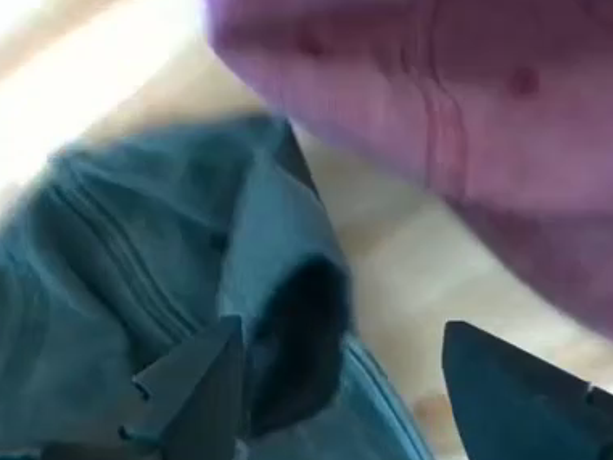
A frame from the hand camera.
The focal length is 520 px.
move to the maroon hat at (578, 87) in tool frame (millimetres; positive means right and up and forward) = [102, 47, 125]
